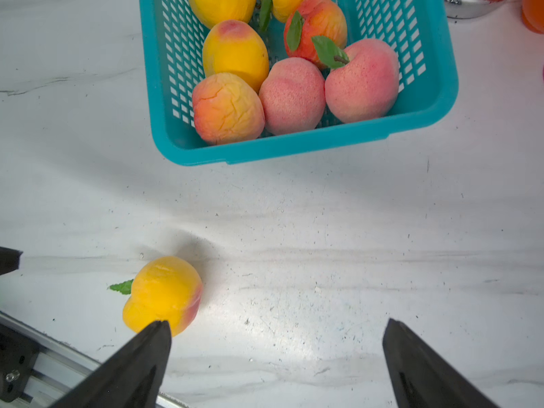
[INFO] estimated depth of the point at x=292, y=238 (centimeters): 29
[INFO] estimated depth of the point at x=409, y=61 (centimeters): 22
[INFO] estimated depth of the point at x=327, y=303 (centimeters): 28
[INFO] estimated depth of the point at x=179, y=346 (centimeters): 29
